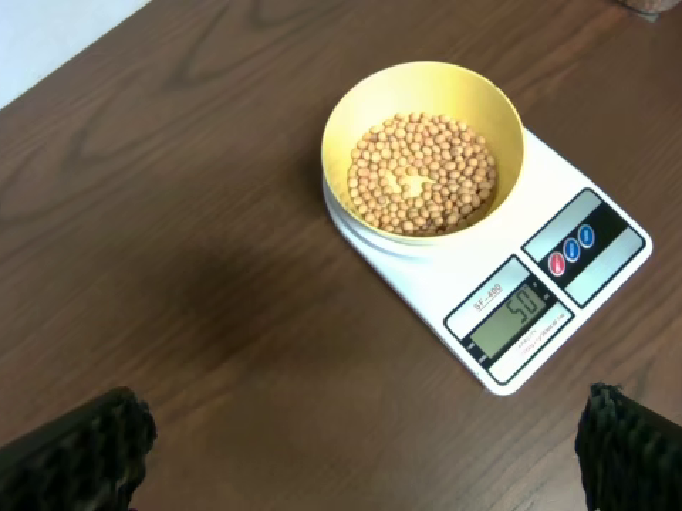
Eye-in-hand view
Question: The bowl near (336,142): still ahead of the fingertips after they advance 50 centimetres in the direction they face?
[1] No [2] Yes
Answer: [1] No

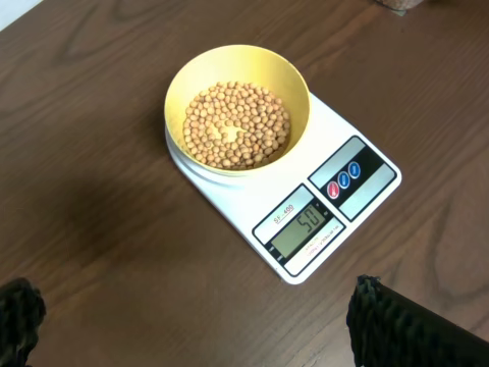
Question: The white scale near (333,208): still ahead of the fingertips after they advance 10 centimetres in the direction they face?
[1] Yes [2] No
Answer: [1] Yes

